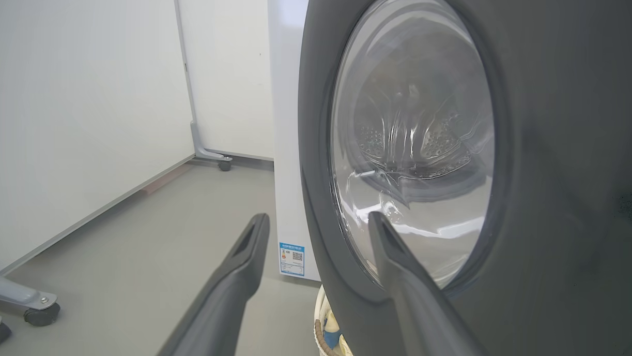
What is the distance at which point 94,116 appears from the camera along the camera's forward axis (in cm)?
81.7

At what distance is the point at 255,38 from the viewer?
1.086 meters

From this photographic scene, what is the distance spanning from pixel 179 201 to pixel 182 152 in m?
0.328

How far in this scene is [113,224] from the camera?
0.891m

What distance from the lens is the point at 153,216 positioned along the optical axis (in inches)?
37.44

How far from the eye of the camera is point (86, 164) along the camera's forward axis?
0.806 m

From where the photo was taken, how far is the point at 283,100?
0.476 metres

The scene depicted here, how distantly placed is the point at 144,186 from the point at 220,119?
47.1 centimetres

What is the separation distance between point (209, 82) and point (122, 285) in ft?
3.078

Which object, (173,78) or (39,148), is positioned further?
(173,78)

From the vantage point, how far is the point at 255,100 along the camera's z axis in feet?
3.965

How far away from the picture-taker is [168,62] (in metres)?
1.103

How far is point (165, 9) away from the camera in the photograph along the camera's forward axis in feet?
3.431

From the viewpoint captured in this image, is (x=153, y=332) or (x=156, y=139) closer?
(x=153, y=332)

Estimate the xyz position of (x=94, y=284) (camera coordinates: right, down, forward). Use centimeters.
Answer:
(-61.0, 29.3, 64.8)

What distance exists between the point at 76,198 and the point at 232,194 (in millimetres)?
532

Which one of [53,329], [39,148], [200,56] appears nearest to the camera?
[53,329]

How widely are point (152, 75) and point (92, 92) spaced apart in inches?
10.69

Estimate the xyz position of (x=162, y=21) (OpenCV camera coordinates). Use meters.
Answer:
(-0.631, -0.639, 1.038)

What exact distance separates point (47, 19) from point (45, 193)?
0.489 meters

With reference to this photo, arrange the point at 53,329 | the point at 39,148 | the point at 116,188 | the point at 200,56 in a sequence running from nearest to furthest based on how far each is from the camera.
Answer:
1. the point at 53,329
2. the point at 39,148
3. the point at 116,188
4. the point at 200,56

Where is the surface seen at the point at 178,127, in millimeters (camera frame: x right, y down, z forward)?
(-664, -242, 1212)
